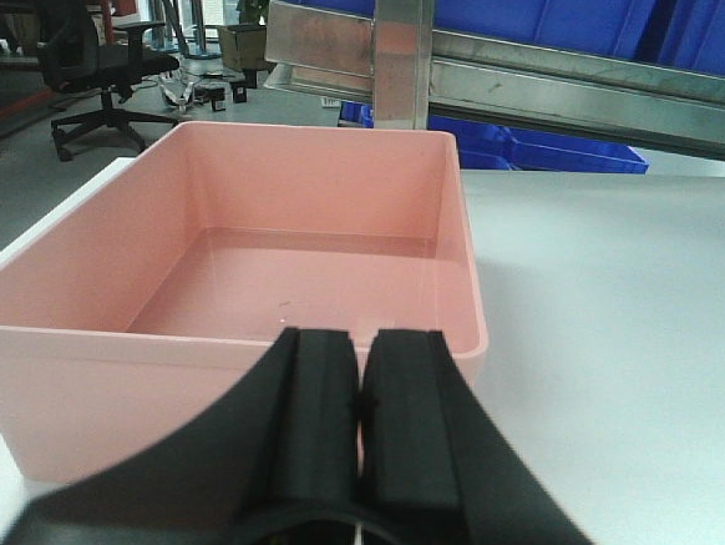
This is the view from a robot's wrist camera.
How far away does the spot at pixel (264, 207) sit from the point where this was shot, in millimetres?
Around 548 millimetres
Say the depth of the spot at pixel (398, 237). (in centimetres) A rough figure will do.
Around 55 centimetres
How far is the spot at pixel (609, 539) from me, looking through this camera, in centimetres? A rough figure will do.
Around 30 centimetres
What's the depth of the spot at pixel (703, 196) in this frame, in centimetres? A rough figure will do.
Around 71 centimetres
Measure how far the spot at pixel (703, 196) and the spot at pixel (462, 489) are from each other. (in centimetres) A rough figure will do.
Around 75 centimetres
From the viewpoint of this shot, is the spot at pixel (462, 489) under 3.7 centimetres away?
No
